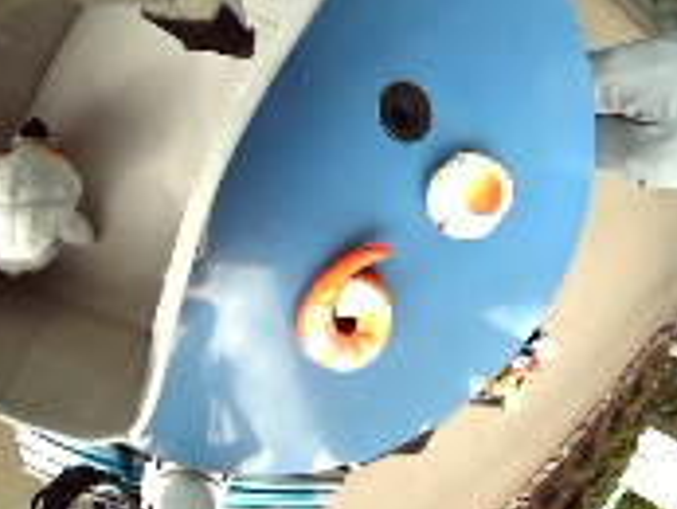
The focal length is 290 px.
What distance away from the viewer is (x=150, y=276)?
0.869 ft

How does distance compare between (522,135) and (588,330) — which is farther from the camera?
(588,330)

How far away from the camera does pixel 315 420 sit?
0.382 m

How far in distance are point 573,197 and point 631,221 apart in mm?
2944

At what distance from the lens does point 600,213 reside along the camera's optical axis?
5.769ft

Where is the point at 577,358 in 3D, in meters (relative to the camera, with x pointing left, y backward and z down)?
(-2.311, -2.174, 1.038)

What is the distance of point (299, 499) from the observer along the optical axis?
0.460 metres

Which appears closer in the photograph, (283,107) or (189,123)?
(189,123)

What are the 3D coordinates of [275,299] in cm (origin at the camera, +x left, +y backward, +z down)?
(7.0, -32.5, 4.9)

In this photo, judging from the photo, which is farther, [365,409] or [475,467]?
[475,467]

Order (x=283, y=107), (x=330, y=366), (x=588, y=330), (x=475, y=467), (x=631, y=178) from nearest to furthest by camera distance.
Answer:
(x=283, y=107) < (x=330, y=366) < (x=631, y=178) < (x=475, y=467) < (x=588, y=330)

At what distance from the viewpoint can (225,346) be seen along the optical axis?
31.6 cm

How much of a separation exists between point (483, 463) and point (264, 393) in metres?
2.681

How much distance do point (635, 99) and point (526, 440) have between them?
3139mm

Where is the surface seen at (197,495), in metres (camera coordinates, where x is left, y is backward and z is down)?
(0.229, -0.336, 0.344)

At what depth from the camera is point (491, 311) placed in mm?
458

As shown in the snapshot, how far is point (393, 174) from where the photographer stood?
0.336 m

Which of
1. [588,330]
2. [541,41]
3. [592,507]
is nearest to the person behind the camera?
[541,41]

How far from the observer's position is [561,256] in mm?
507

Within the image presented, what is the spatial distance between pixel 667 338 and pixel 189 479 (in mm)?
7444

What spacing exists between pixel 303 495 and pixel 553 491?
525.2cm

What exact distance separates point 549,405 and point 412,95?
3204 mm

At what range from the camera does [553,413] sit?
7.603ft
